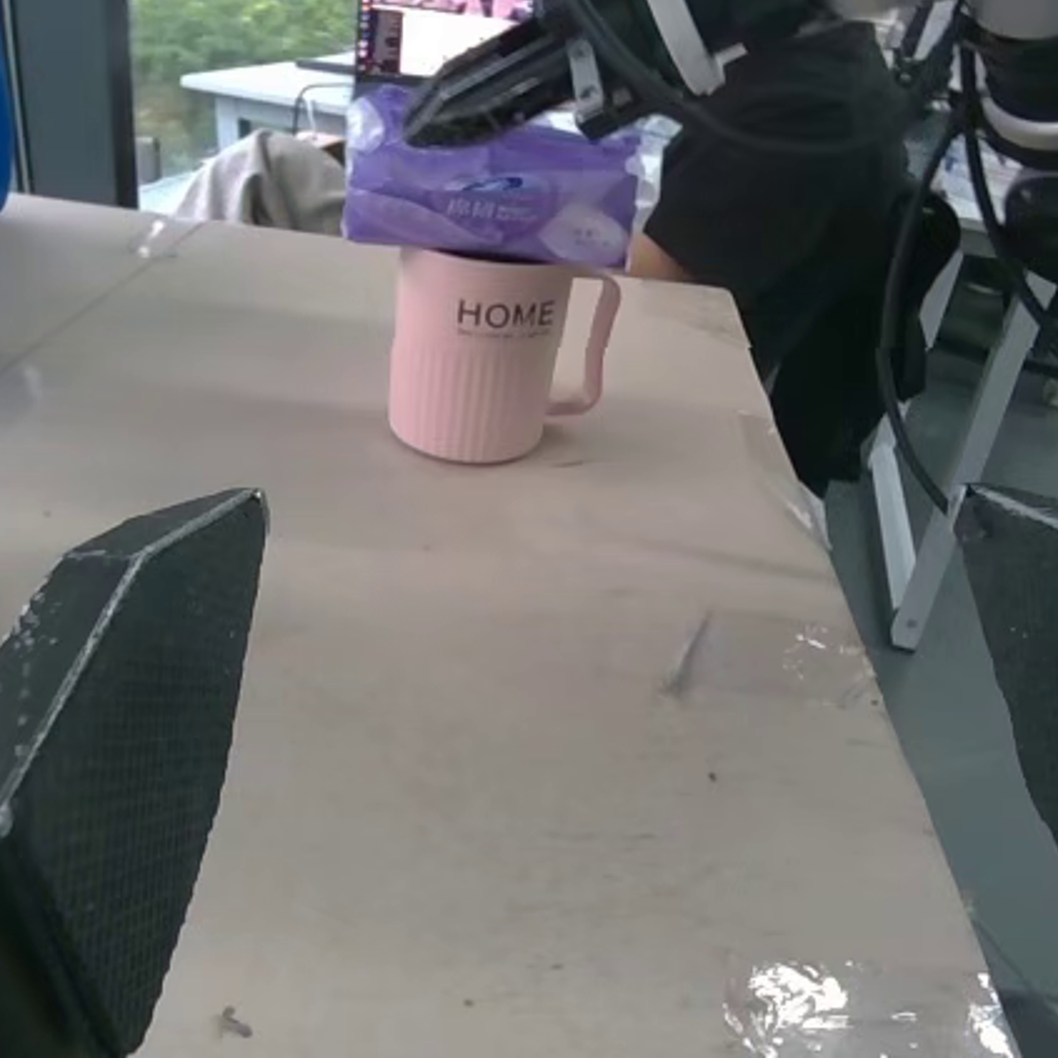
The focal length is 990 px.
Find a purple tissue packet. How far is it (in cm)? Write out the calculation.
Location: (491, 186)
Opposite edges: (348, 160), (636, 196)
Apparent span = √((636 − 348)² + (196 − 160)²) = 290 px
Real span ≈ 11.0 cm
Distance = focal length × real span ÷ apparent span = 990 × 11.0 ÷ 290 = 37.6 cm
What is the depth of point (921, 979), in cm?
24.2
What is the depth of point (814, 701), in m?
0.33
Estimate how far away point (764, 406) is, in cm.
55.3
